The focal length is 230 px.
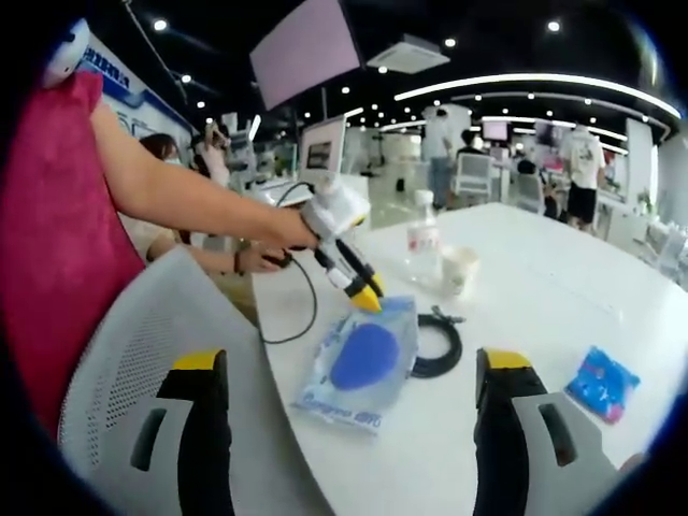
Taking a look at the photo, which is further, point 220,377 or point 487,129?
point 487,129

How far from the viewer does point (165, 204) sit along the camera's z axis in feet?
0.704

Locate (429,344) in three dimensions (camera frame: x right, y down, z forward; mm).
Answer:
(114, 129, 290)

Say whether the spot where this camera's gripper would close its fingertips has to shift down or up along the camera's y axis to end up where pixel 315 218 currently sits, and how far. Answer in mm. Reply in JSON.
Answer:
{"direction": "up", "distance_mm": 100}

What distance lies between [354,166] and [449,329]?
5293 millimetres

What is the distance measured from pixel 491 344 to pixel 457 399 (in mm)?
110

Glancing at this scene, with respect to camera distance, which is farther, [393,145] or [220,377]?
[393,145]

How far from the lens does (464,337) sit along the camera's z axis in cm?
29.0

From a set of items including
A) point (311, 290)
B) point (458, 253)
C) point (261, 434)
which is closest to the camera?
point (261, 434)

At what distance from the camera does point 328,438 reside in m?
0.179

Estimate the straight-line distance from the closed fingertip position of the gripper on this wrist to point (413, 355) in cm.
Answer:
15.1

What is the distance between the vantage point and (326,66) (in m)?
0.529

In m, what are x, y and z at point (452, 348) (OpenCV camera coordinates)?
(0.140, 0.129, 0.267)

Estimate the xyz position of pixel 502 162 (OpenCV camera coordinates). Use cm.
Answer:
(235.6, -139.1, 271.0)

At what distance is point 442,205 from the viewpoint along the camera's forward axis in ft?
11.352

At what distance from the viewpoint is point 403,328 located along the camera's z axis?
29.5 cm

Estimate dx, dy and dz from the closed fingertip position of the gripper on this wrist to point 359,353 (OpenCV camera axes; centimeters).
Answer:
(0.3, 7.4, 14.8)

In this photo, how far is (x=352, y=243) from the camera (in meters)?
0.362

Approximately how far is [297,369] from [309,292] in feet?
0.606

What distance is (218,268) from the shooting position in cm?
53.0

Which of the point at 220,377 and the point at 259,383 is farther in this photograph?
the point at 259,383

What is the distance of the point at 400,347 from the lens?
0.877 feet

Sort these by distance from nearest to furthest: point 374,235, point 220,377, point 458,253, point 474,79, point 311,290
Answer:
point 220,377
point 458,253
point 311,290
point 374,235
point 474,79

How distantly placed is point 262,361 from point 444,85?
5261 millimetres

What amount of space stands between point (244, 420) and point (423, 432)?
0.632ft

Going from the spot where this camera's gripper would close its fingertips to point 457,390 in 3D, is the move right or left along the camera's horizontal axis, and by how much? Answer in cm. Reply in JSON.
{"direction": "right", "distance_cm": 11.8}

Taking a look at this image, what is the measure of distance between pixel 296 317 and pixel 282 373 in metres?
0.118
